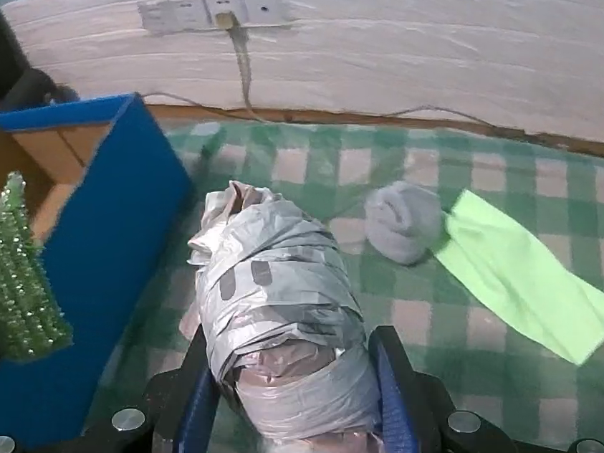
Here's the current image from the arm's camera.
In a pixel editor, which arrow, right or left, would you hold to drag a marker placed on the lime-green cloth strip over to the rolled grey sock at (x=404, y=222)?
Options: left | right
left
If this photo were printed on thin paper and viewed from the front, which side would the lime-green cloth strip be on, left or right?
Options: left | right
right
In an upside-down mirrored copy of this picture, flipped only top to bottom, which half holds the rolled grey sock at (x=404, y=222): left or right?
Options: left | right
right
